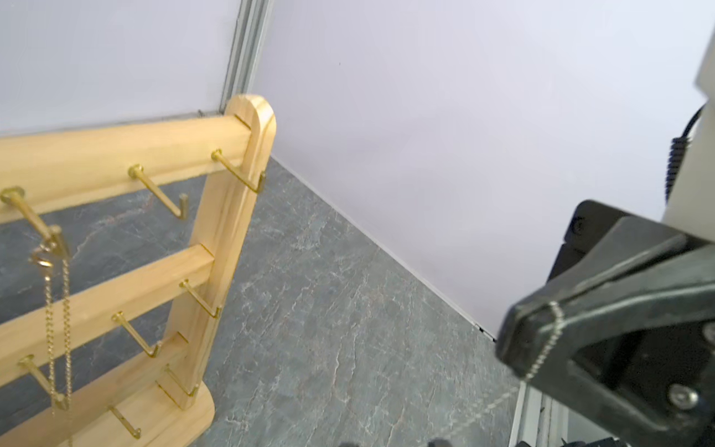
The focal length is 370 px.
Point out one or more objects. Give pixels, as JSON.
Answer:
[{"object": "thin silver necklace", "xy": [540, 360]}]

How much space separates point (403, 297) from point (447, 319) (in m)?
0.085

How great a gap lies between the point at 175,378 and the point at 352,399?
19.9 cm

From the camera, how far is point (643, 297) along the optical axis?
8.2 cm

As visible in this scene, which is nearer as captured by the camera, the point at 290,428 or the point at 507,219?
the point at 290,428

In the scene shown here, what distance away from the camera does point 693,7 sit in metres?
0.441

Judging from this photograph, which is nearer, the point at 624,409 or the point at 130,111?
the point at 624,409

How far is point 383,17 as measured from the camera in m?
0.631

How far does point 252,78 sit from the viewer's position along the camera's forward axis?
78.7 cm

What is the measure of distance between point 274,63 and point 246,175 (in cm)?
60.2

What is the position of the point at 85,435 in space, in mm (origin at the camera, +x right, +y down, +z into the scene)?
(-212, 157, 301)

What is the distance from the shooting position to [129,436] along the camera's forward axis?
0.310 meters

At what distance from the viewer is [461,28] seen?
22.71 inches

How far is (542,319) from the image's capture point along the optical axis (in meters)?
0.081

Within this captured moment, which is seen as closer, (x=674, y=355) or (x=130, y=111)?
(x=674, y=355)

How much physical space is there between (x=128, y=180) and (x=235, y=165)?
6.0 cm

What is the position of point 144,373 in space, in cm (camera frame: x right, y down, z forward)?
(-15.1, 10.1, 27.3)

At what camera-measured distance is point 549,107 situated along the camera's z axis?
541mm
